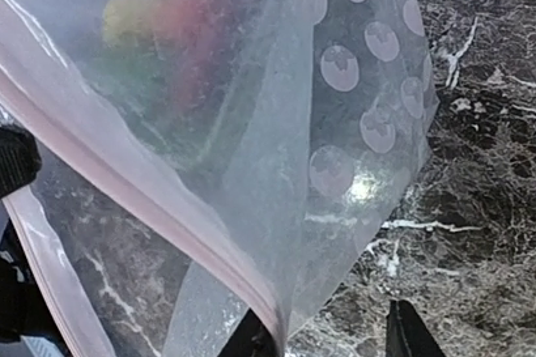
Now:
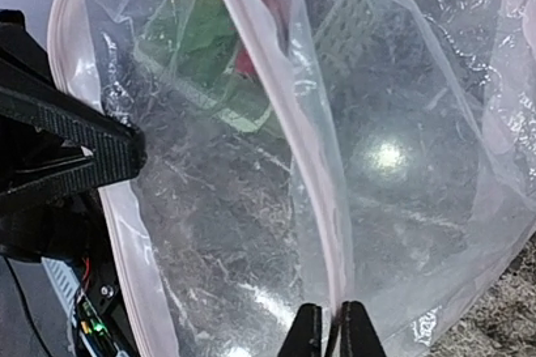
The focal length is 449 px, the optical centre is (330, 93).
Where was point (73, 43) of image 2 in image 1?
moved
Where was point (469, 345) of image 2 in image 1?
[460, 341]
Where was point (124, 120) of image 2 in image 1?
moved
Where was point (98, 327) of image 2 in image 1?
out of view
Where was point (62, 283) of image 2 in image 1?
out of view
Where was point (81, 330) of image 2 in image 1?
out of view
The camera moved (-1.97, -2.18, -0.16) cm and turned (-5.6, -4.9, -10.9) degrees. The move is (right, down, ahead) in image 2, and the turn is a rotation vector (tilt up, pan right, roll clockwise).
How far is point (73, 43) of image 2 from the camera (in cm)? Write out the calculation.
Same point in image 1: it moved, so can't triangulate
Estimated depth ~ 12.8 cm
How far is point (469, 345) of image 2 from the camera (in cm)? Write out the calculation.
Same point in image 1: (460, 341)
Lens distortion: too large to triangulate
Estimated depth ~ 28.0 cm
